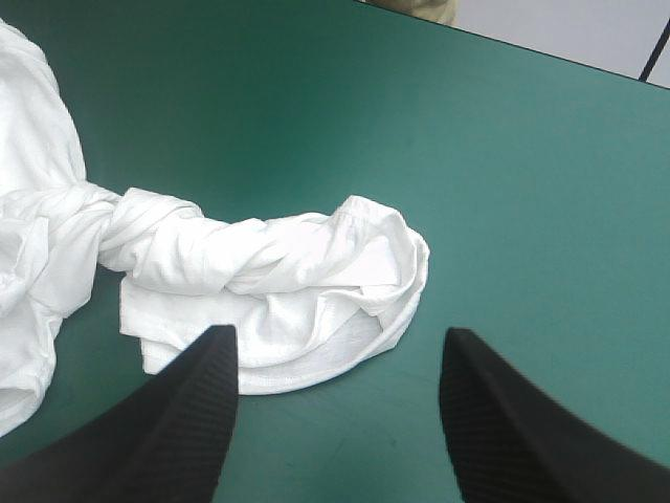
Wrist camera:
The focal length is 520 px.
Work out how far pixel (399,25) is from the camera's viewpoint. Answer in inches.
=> Approximately 20.8 in.
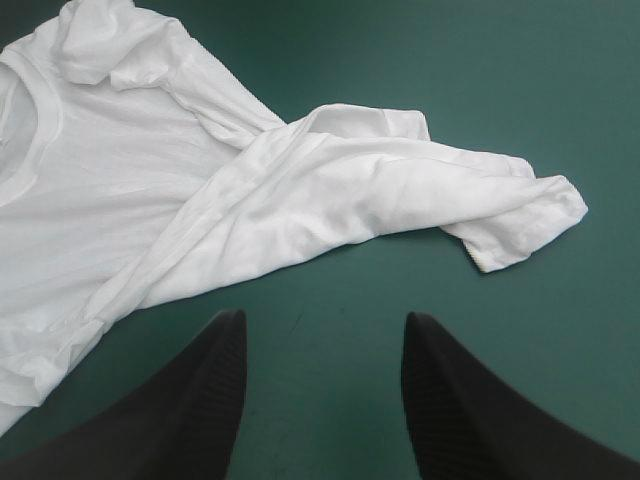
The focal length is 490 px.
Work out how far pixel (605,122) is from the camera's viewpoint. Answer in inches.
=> Approximately 17.9 in.
